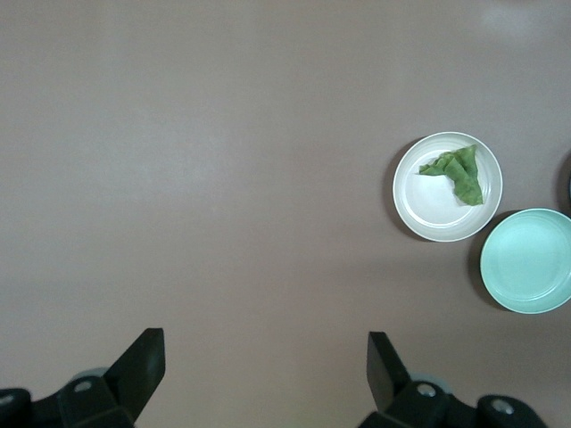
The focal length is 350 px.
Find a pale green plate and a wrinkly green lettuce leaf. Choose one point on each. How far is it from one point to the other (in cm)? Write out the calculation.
Pale green plate: pixel (526, 253), depth ≈ 64.5 cm
Wrinkly green lettuce leaf: pixel (457, 165), depth ≈ 60.9 cm
Offset in the image plane ≈ 22.0 cm
Depth offset = 64.5 − 60.9 = 3.6 cm
Distance = √(offset in the image plane² + depth offset²) = √(22.0² + 3.6²) = 22.3 cm
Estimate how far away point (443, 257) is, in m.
0.657
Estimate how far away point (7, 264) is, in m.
0.660
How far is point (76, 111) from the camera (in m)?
0.633
